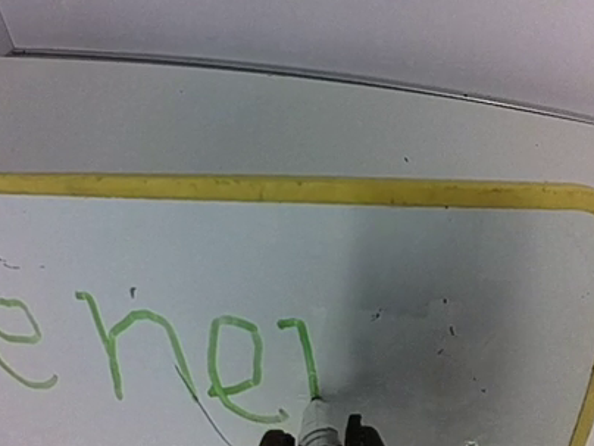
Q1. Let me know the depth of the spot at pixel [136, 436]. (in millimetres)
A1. 164 mm

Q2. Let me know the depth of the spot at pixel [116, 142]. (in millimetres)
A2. 478 mm

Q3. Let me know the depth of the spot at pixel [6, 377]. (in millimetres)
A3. 166 mm

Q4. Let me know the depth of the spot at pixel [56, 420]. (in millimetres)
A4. 169 mm

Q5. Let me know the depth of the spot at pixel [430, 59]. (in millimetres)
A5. 499 mm

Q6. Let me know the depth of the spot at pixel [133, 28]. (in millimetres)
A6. 606 mm

